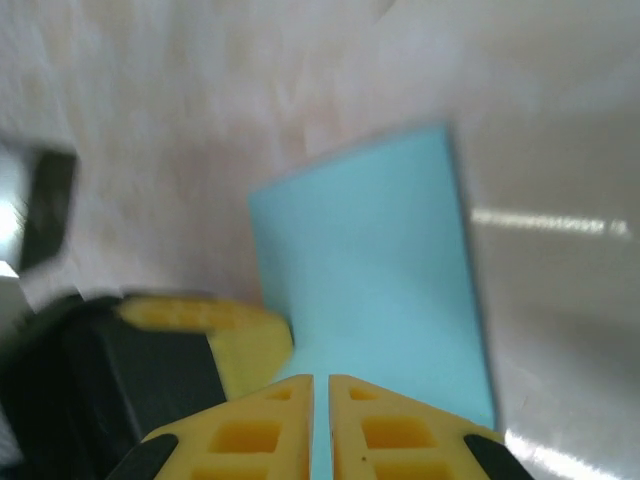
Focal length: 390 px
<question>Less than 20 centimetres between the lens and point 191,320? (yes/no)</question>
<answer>yes</answer>
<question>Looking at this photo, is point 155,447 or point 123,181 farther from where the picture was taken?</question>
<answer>point 123,181</answer>
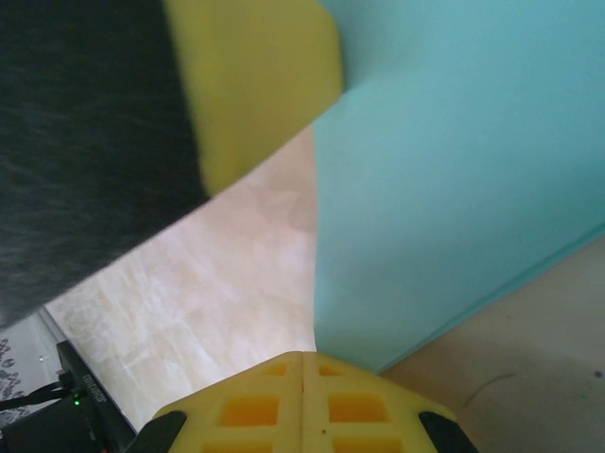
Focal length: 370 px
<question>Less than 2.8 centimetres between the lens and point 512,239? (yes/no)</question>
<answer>no</answer>
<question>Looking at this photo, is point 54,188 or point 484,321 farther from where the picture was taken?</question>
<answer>point 484,321</answer>
